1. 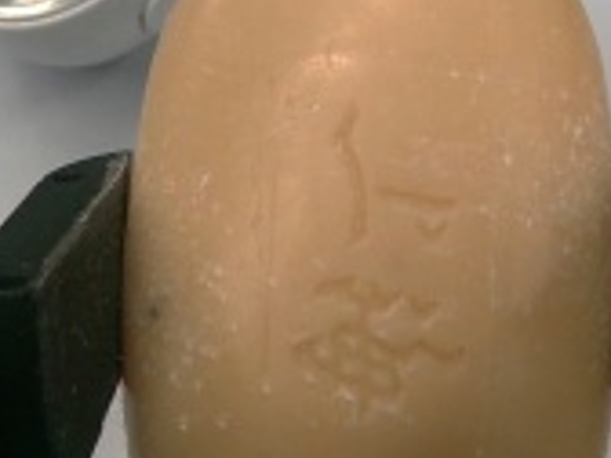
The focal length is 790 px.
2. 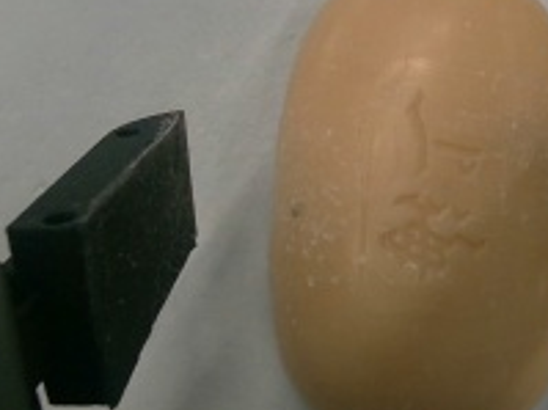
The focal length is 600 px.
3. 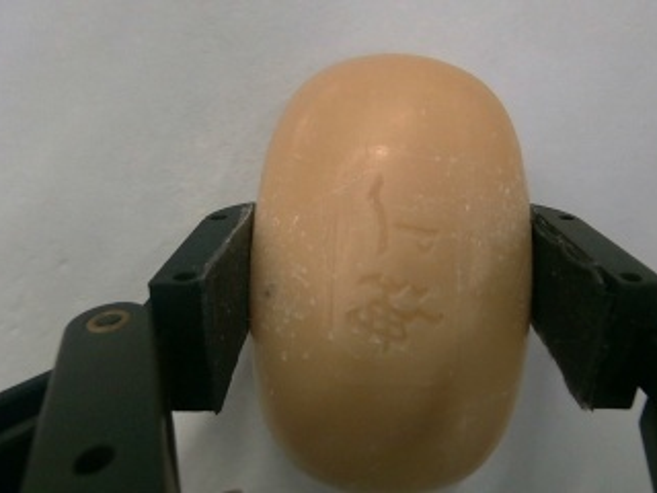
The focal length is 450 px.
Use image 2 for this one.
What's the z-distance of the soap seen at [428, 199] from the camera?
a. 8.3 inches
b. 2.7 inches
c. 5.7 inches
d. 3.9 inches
d. 3.9 inches

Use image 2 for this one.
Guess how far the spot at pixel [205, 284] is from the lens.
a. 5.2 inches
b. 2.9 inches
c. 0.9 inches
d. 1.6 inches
a. 5.2 inches

